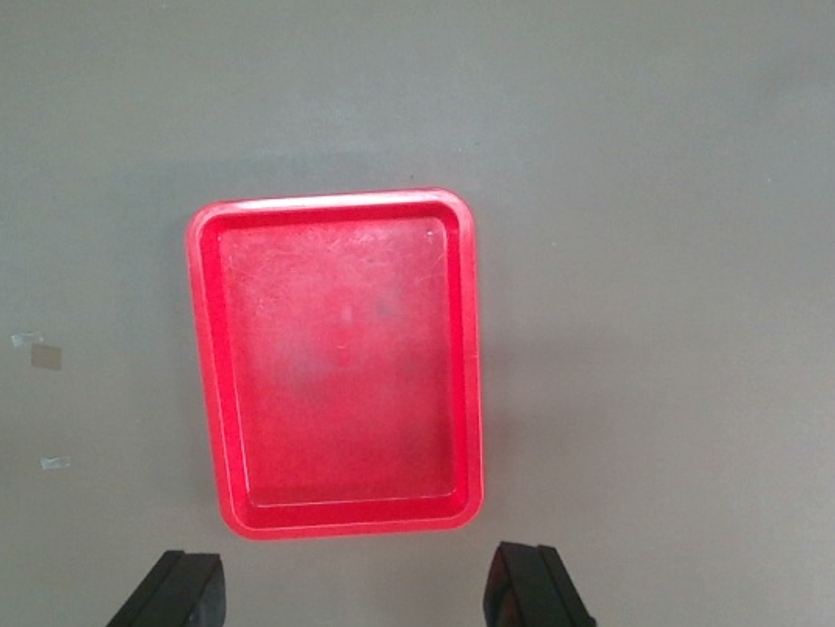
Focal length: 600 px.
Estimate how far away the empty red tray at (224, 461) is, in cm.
58.2
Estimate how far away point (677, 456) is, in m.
0.624
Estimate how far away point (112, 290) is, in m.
0.586
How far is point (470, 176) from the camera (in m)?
0.565
